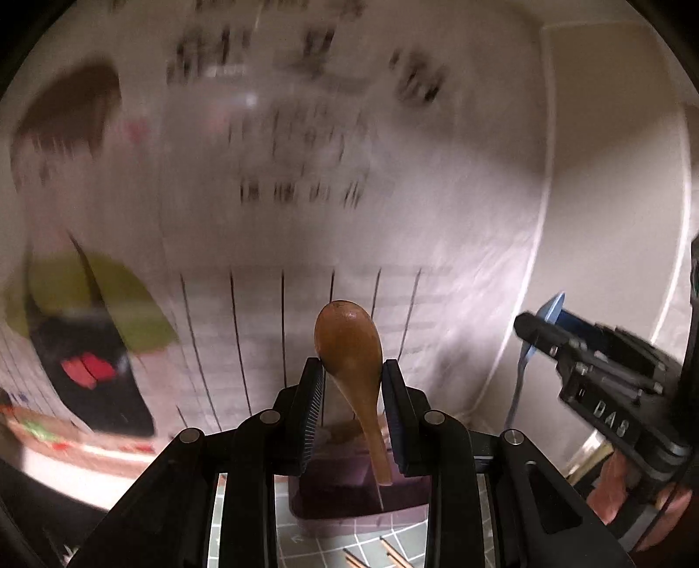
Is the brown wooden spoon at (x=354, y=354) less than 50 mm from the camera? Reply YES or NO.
NO
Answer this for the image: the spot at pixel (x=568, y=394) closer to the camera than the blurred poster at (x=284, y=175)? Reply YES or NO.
YES
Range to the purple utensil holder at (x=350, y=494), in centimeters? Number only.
23.2
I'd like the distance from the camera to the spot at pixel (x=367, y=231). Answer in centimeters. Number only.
21.0
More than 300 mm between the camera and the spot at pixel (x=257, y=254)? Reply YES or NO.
NO
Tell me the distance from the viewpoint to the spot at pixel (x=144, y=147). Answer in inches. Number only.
4.9
